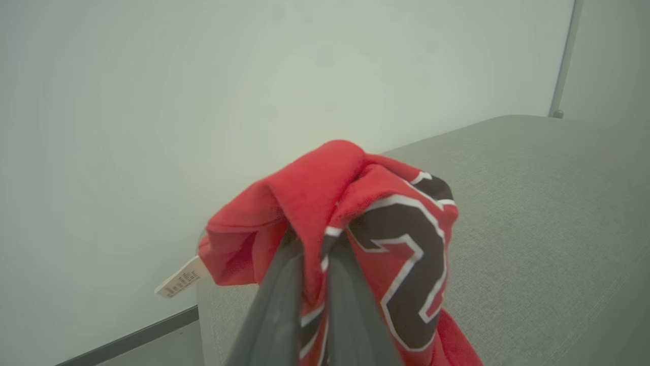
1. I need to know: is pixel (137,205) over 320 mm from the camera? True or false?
true
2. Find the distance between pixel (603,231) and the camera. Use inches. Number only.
11.6
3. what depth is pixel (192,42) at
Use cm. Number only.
42.8
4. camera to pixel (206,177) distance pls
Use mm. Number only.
540
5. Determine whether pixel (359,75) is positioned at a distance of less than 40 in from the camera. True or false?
true
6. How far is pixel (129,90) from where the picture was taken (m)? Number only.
0.420
